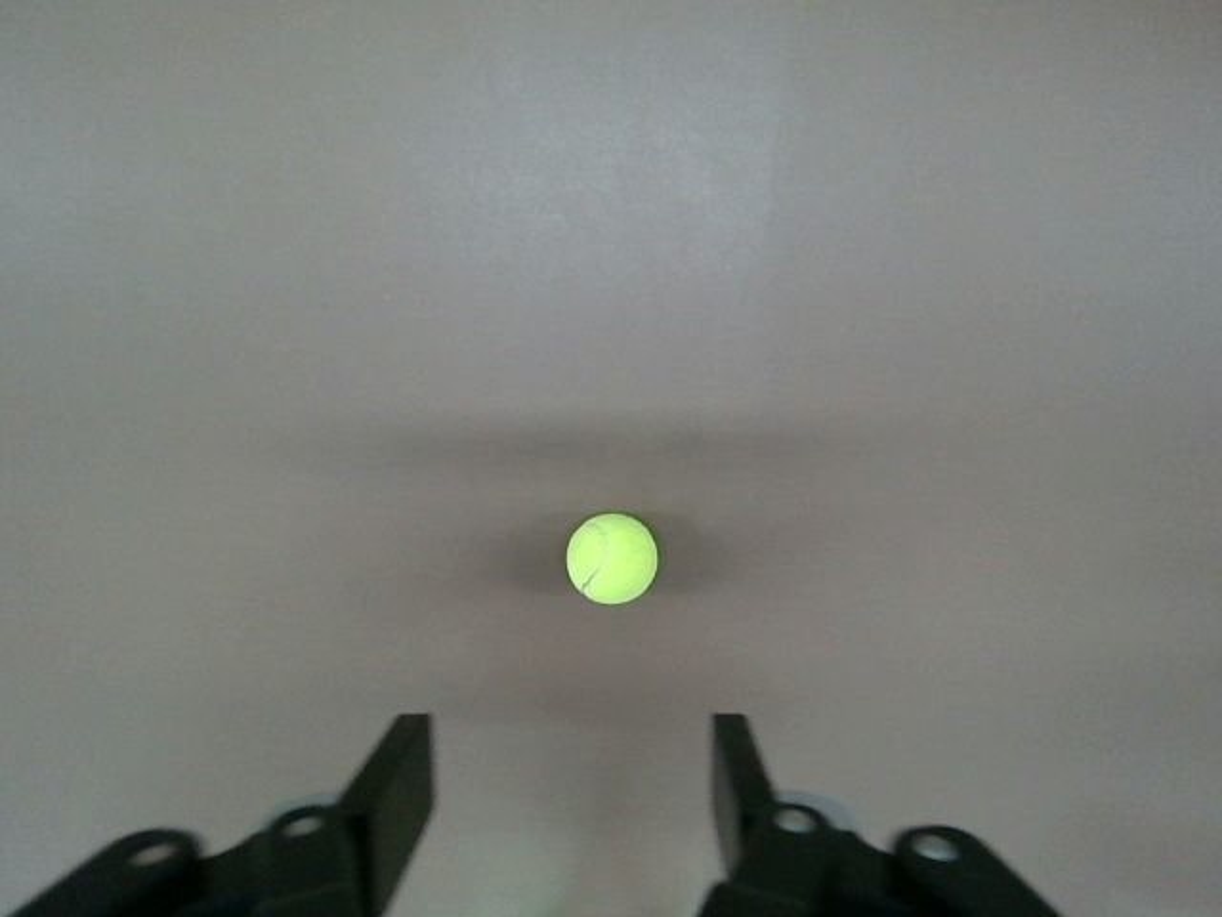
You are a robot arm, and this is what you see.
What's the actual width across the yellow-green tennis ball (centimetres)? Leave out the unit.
6.2
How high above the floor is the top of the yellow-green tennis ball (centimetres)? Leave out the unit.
7.6
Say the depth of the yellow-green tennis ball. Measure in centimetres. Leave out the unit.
50.0
